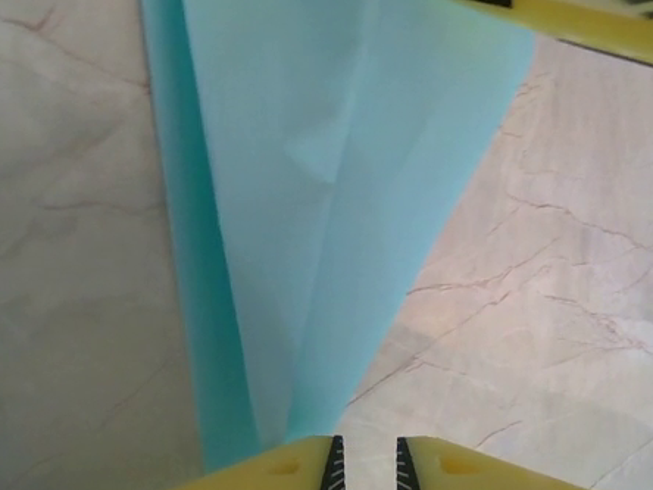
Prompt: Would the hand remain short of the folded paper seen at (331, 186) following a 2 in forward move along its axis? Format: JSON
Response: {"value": false}

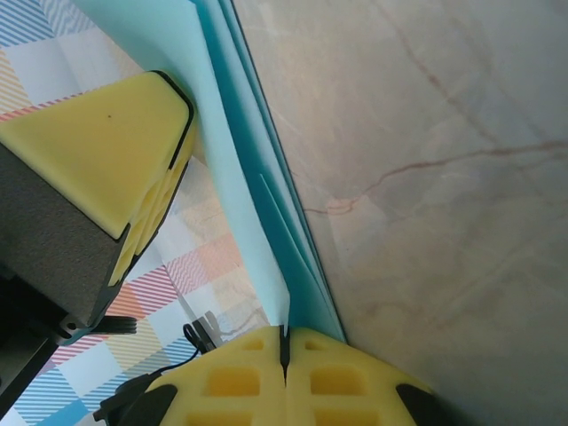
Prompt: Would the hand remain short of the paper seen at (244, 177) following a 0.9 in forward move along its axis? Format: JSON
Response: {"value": false}

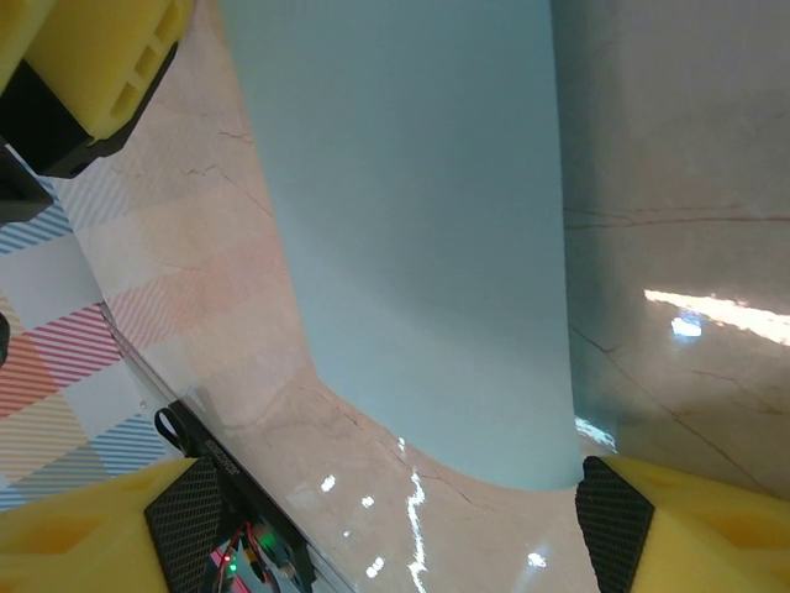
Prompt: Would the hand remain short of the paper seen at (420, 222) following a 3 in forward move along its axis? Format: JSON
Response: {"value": false}

